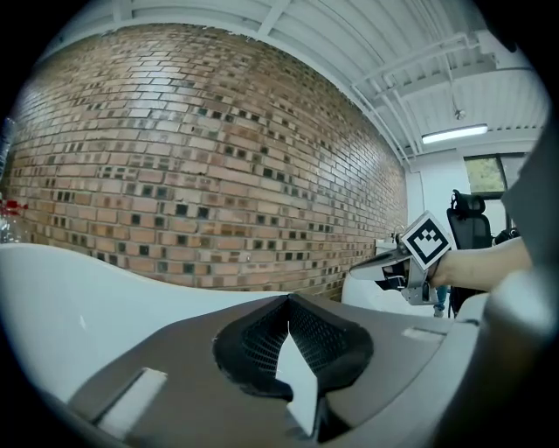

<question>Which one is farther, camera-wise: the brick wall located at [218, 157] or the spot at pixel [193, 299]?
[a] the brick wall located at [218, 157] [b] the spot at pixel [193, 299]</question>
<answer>a</answer>
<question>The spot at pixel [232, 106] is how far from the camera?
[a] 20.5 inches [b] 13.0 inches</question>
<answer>a</answer>
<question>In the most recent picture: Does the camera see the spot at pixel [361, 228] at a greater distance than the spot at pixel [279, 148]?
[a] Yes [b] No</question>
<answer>a</answer>
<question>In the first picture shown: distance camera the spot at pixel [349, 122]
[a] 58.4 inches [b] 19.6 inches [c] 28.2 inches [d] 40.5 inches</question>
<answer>d</answer>
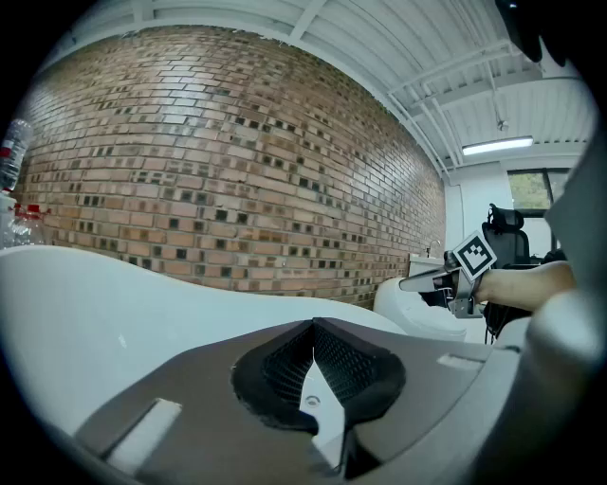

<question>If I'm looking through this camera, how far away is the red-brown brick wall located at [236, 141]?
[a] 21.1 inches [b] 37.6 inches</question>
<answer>a</answer>
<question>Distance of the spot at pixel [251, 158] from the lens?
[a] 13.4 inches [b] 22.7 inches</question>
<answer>b</answer>
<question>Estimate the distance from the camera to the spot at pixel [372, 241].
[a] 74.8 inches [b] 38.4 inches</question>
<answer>b</answer>
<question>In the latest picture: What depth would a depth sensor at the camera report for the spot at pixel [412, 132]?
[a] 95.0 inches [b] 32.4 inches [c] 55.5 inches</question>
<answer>c</answer>
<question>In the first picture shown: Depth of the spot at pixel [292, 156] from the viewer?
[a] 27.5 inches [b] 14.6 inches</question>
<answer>a</answer>
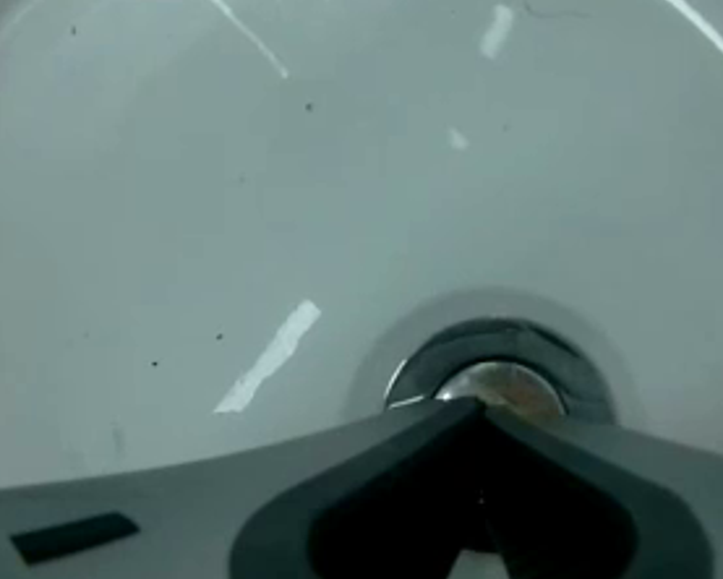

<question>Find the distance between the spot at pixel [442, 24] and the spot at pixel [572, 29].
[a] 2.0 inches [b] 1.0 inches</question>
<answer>a</answer>
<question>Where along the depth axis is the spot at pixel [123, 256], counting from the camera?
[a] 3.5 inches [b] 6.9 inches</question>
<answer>b</answer>
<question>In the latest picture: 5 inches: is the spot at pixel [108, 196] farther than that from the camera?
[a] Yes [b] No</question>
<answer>a</answer>
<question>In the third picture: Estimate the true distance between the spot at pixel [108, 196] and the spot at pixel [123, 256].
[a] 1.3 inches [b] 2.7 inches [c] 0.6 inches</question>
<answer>a</answer>
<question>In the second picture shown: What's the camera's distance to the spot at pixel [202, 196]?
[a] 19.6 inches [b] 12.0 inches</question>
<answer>a</answer>
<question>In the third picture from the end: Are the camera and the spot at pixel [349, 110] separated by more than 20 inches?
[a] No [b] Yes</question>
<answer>b</answer>
